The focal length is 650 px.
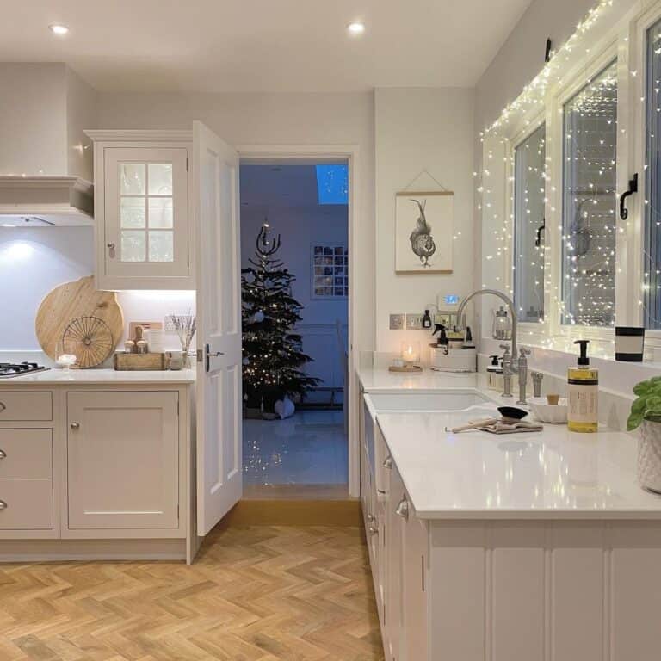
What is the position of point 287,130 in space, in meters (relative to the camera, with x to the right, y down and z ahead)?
(-0.25, -1.15, 3.74)

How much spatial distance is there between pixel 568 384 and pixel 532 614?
0.84 m

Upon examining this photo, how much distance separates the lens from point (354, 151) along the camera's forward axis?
3.73 metres

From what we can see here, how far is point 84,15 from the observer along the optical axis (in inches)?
109

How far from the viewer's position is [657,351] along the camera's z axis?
1869 millimetres

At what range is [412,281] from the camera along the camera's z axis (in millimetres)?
3717

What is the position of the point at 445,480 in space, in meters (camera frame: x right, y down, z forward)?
(0.22, 0.29, 1.26)

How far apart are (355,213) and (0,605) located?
8.52 ft

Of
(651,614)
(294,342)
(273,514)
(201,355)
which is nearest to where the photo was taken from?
(651,614)

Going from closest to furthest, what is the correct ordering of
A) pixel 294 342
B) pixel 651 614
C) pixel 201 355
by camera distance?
pixel 651 614
pixel 201 355
pixel 294 342

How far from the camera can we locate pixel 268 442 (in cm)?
553

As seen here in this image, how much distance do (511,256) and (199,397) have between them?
5.79ft

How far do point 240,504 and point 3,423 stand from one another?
1.32 meters

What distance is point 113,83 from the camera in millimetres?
3586

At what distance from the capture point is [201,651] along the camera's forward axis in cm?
233

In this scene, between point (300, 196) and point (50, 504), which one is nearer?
point (50, 504)

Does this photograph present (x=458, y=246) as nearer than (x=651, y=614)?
No

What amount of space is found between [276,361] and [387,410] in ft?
13.0

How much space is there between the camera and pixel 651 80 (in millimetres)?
1983

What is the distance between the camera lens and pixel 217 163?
337 cm

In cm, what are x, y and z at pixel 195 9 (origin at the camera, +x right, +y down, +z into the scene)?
(-56, -134, 270)

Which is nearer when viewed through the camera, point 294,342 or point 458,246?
point 458,246

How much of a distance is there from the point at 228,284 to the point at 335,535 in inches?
59.0
